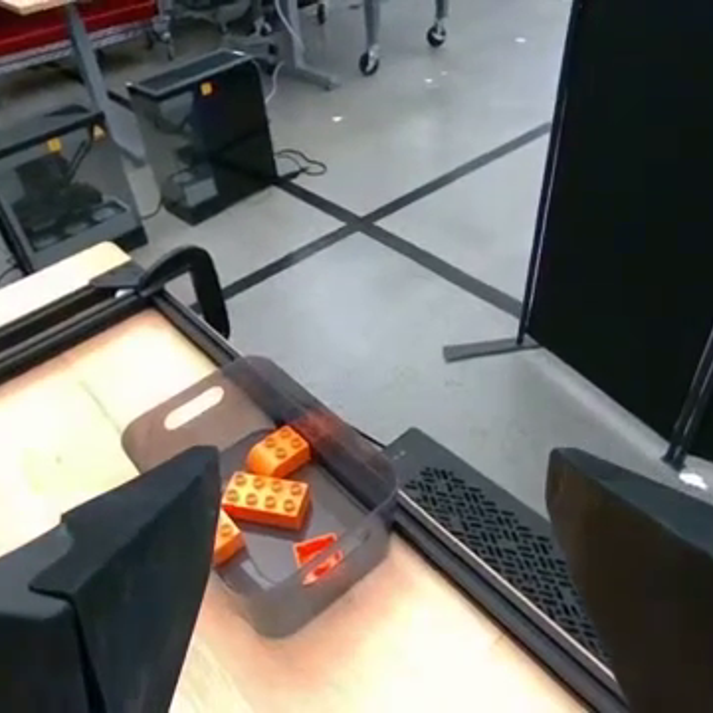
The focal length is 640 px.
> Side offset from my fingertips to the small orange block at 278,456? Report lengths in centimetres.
Close to 5.9 cm to the left.
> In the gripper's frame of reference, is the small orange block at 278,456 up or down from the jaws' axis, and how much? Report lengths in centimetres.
Move 20.9 cm down.
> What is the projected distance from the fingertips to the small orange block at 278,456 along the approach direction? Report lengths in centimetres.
37.9 cm or so.
